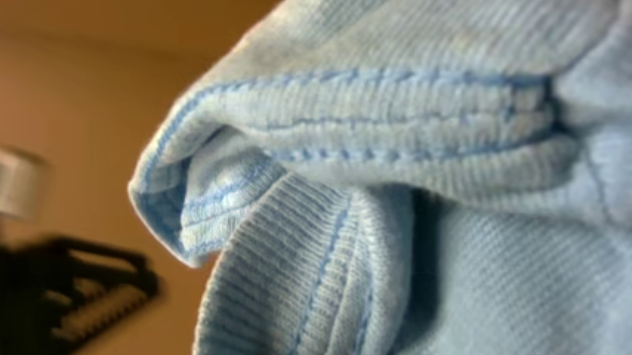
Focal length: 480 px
Query: depth from camera for the spot at pixel (31, 351)
Reply in plain English.
Result: It's about 0.242 meters away.
Query: Estimate depth: the spot at pixel (486, 240). Reply in plain English.
Result: Maybe 0.077 meters.
Query: How far are the spot at pixel (538, 216) and the spot at pixel (486, 240) from each other? Reply in plain English.
Result: Just about 0.008 meters.
Query: I'd like the distance from the camera to the spot at pixel (538, 216). Reply in plain English.
Result: Roughly 0.074 meters from the viewpoint.
Query: How far from the camera would you say the spot at pixel (517, 224) is? Reply in plain English.
Result: The depth is 0.076 meters.
Query: Give the depth of the spot at pixel (625, 293) relative to the camera. Reply in plain English.
Result: I'd estimate 0.070 meters.
